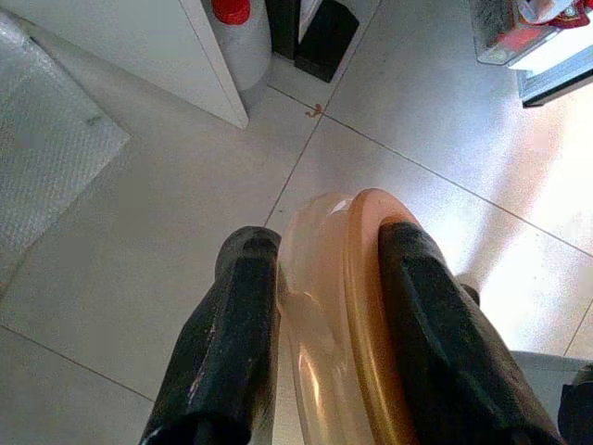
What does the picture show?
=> A black two-fingered gripper holds a clear, rounded object with an orange rim above a pale tiled floor, with bubble wrap on the left and a few items near the top.
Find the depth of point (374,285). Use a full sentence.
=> Looking through the camera, point (374,285) is about 0.070 metres away.
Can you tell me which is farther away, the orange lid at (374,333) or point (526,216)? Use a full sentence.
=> Between the orange lid at (374,333) and point (526,216), the object deeper in the scene is point (526,216).
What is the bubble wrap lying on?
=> The tiled floor.
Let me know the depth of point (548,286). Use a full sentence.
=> The estimated depth of point (548,286) from the camera is 0.696 metres.
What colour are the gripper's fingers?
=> The gripper's fingers are black.
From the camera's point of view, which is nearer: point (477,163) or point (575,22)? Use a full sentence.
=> Of point (477,163) and point (575,22), nearest the camera position is point (575,22).
